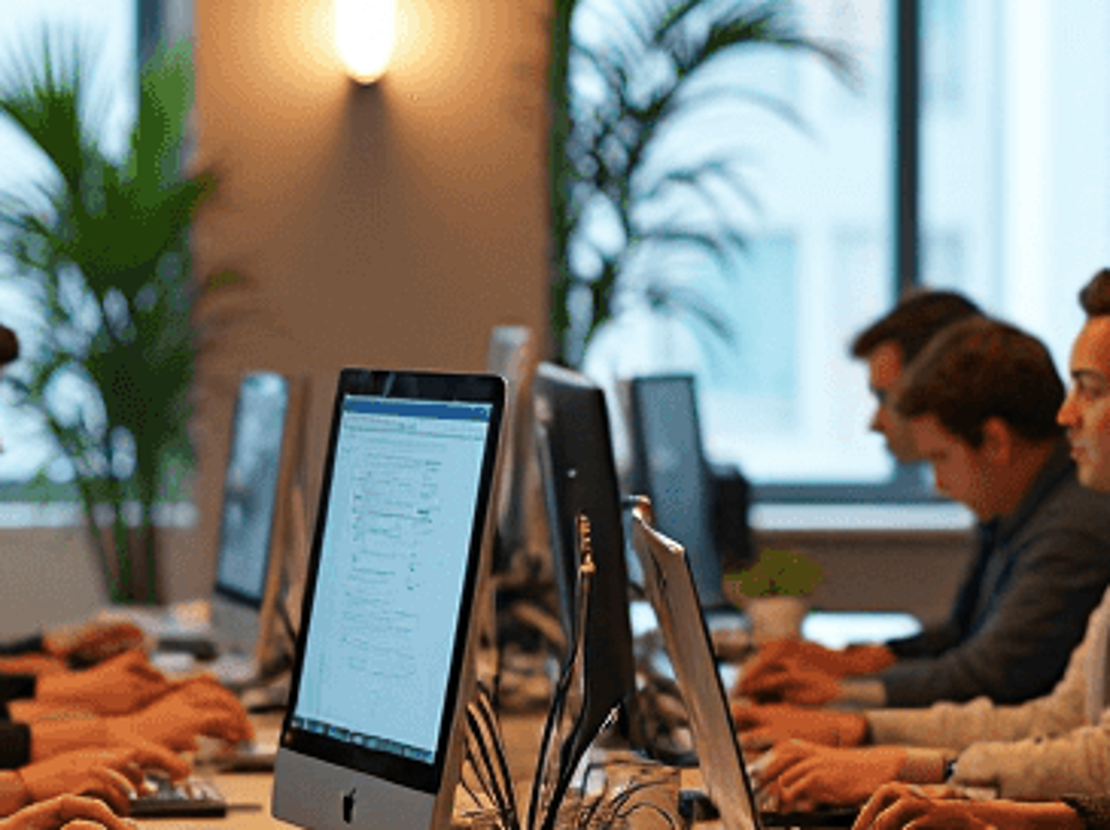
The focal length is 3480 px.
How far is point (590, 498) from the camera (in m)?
3.65
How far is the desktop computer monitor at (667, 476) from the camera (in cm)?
564.5
